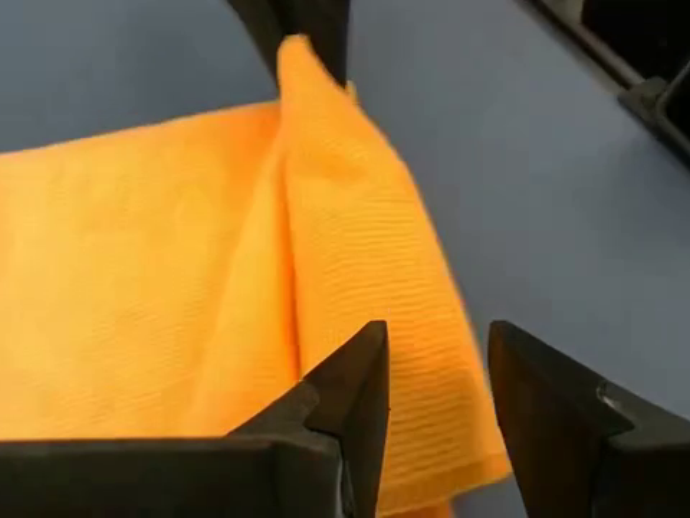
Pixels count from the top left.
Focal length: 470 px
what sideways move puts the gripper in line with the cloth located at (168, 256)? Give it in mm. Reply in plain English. Roughly 91 mm to the left for the cloth located at (168, 256).
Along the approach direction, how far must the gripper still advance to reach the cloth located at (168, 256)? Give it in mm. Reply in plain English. 59 mm.
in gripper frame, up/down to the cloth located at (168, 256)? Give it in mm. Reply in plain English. The cloth located at (168, 256) is 1 mm up.
